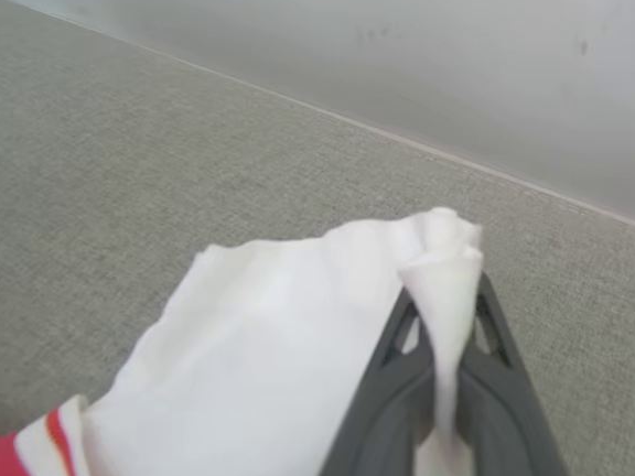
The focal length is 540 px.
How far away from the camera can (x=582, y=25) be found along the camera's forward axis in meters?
0.37

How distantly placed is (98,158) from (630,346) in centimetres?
25.2

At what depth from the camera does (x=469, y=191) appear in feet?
0.78

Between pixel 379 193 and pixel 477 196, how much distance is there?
0.04 m

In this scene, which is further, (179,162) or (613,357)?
(179,162)

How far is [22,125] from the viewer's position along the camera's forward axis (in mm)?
309

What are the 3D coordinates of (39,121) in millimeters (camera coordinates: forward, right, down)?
(308, -138, -60)

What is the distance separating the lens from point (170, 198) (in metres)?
0.26

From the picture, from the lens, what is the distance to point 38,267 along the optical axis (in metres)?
0.26

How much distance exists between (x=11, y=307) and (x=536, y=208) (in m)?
0.22

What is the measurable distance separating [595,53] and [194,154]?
1.019 ft

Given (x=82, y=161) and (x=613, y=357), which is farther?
(x=82, y=161)

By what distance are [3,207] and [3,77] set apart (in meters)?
0.10

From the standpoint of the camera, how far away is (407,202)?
23.9 cm

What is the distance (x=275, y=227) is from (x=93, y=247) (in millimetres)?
76

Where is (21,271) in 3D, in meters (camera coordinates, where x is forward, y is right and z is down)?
(0.256, -0.119, 0.013)

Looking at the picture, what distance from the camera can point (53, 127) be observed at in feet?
1.00

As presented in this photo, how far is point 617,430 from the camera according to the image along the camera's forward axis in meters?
0.17

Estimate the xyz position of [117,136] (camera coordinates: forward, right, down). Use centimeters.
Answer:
(29.4, -9.6, -5.1)

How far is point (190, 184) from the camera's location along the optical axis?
10.49 inches
